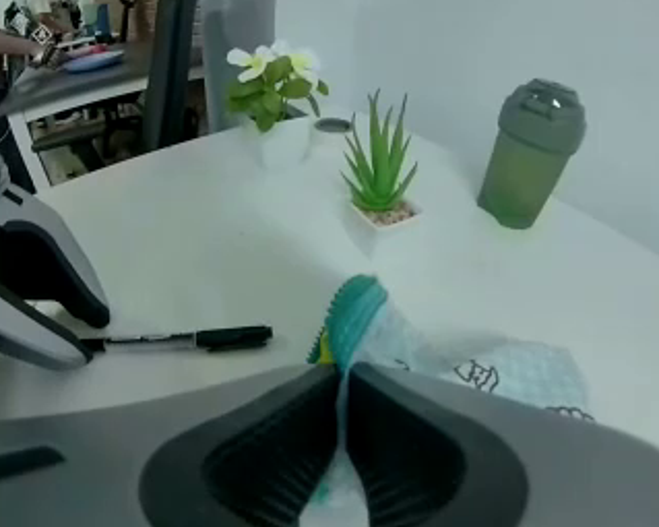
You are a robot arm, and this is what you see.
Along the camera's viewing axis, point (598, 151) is 351 millimeters out.
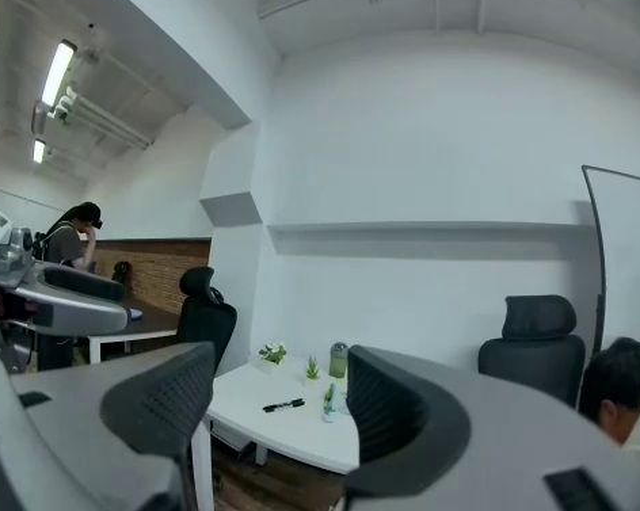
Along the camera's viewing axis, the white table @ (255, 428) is 439 millimeters out.
